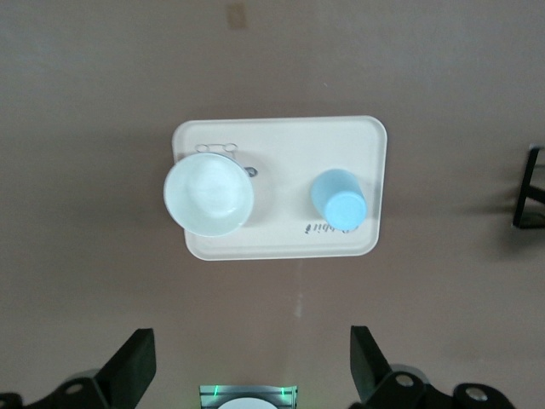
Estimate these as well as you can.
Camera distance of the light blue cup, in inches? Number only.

17

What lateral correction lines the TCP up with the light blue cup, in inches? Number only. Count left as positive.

-3

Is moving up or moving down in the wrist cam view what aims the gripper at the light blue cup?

up

